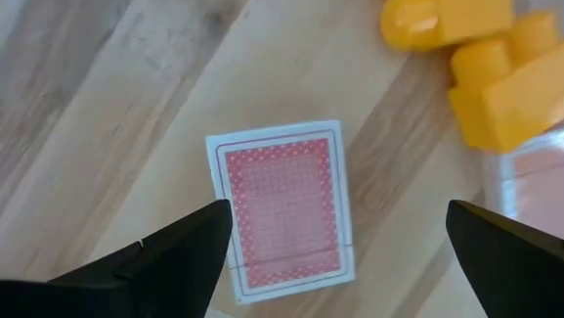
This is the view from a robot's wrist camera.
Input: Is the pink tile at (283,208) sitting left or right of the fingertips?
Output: Left, I think.
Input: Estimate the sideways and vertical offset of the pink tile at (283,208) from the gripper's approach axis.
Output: Move the gripper 0.026 m left and 0.023 m down.
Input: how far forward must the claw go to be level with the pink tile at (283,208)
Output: Roughly 0.047 m ahead of the tips.
